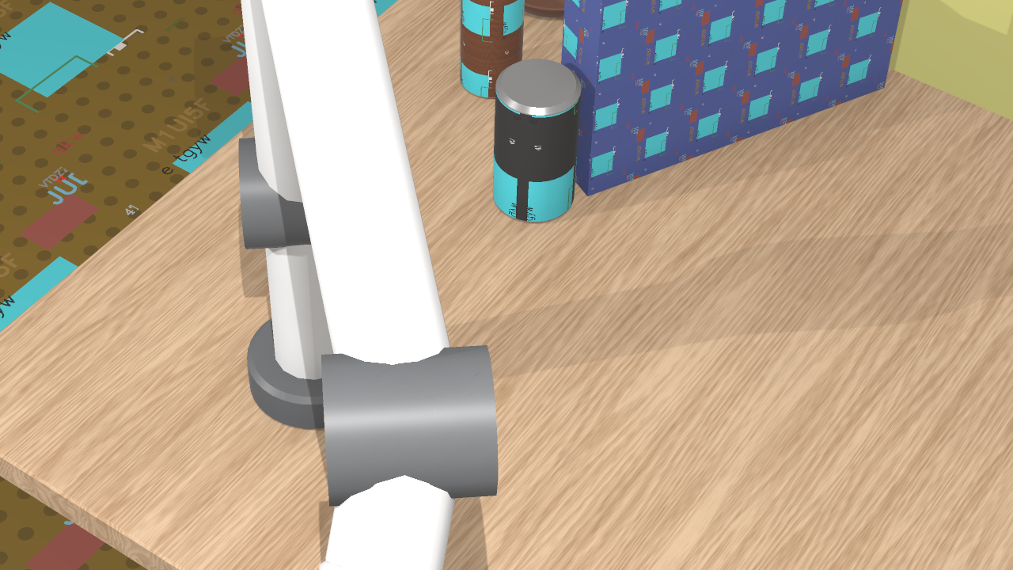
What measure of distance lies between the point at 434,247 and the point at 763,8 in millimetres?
322

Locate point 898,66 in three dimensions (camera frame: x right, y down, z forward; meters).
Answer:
(0.425, -0.236, 2.137)

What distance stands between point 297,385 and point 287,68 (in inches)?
18.36

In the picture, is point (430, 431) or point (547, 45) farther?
point (547, 45)

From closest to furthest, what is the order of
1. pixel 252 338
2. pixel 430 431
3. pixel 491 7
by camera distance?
1. pixel 430 431
2. pixel 252 338
3. pixel 491 7

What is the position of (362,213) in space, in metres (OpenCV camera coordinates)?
(-0.069, -0.035, 0.953)

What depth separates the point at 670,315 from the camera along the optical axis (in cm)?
151.6

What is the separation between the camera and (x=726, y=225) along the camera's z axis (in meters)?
1.59

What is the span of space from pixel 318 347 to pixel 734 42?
0.43m

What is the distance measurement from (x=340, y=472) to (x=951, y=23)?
1.31 metres

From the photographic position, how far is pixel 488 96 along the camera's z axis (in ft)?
5.51

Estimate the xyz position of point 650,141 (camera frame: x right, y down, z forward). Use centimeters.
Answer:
(11.7, -11.6, 159.8)

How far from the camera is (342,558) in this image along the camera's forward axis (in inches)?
36.57

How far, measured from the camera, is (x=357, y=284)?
945 mm

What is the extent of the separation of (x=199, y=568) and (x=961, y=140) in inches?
29.33

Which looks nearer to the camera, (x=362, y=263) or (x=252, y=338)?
(x=362, y=263)

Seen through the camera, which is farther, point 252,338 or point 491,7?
point 491,7

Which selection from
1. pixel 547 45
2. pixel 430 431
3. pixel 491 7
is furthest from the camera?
pixel 547 45

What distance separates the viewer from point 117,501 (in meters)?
1.38

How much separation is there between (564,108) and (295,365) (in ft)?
0.95

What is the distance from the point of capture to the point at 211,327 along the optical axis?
149.6cm

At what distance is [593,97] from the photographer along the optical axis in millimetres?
1530

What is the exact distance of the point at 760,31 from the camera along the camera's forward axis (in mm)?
1574
